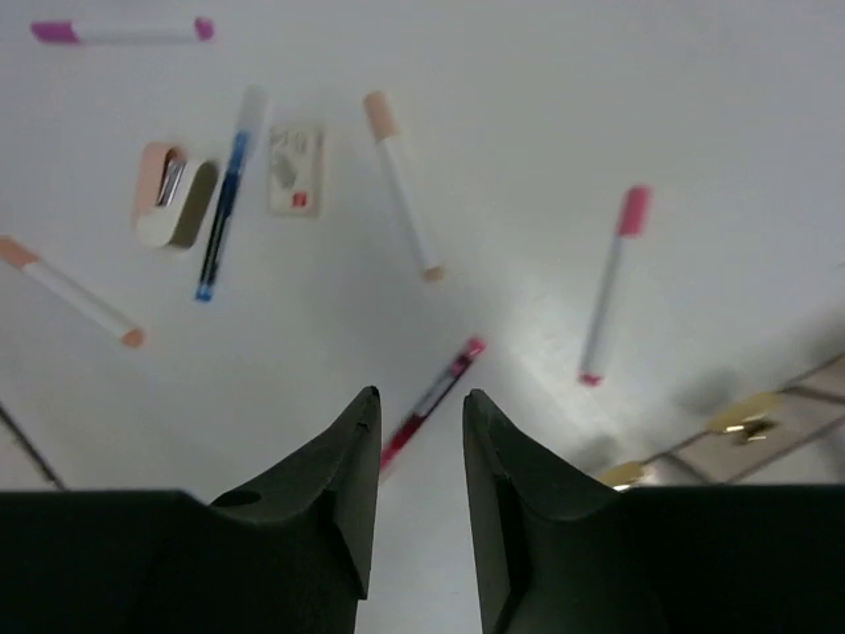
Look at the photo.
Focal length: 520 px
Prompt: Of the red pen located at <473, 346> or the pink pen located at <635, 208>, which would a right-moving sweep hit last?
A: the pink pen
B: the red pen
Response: A

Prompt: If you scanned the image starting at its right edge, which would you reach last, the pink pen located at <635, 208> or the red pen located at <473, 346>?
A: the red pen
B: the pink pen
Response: A

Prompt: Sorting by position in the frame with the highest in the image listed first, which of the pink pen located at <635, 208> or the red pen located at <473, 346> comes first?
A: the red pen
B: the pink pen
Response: B

